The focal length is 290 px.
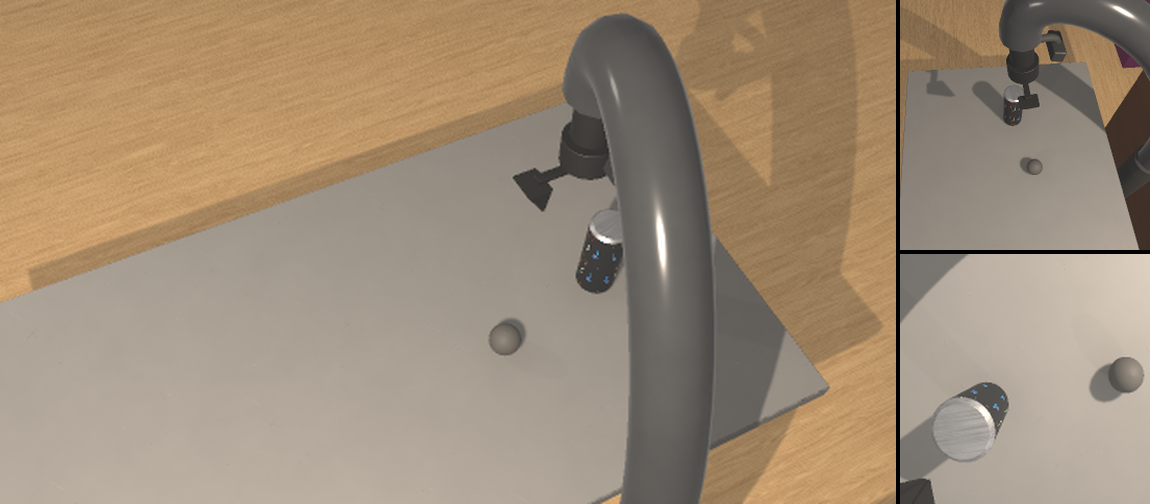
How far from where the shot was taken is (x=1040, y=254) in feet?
1.087

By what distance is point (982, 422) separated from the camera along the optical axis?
213 millimetres

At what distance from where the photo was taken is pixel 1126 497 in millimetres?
353

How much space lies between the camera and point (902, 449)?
0.356m

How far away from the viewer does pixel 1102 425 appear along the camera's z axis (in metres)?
0.346

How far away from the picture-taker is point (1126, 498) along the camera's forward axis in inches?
13.91

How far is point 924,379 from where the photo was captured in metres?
0.347

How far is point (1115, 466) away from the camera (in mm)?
350

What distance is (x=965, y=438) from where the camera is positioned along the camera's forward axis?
8.43 inches
